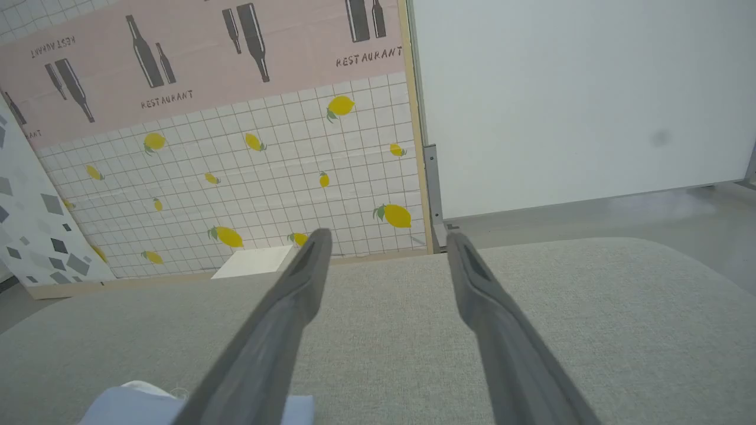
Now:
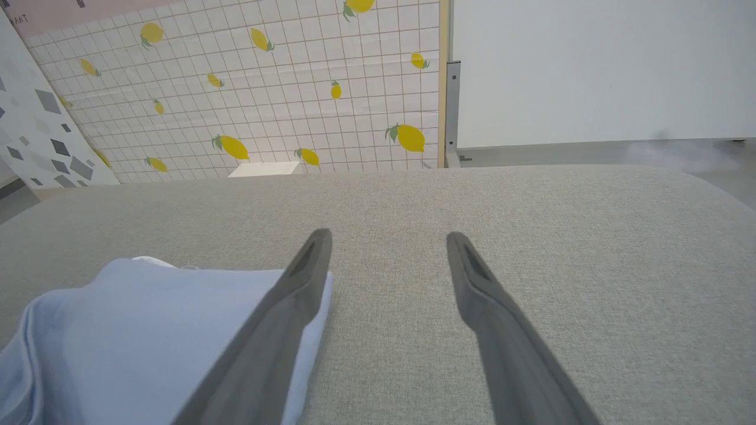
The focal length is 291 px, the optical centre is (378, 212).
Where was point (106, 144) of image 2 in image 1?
[104, 241]
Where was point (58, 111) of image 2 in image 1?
[60, 212]
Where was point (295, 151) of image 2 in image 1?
[288, 236]
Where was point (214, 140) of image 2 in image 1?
[209, 231]
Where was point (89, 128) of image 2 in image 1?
[89, 226]
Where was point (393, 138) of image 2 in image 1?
[381, 217]
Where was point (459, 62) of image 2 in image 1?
[435, 145]
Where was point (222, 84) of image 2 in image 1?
[218, 181]
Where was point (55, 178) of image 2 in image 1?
[51, 275]
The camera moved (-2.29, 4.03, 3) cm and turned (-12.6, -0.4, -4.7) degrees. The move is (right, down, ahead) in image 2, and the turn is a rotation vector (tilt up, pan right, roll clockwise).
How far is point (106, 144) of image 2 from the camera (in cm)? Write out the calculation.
Same point in image 1: (104, 241)
Lens distortion: too large to triangulate
Estimated depth ≈ 103.9 cm
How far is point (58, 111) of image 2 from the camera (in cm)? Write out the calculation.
Same point in image 1: (60, 212)
Lens distortion: too large to triangulate
Estimated depth ≈ 96.1 cm
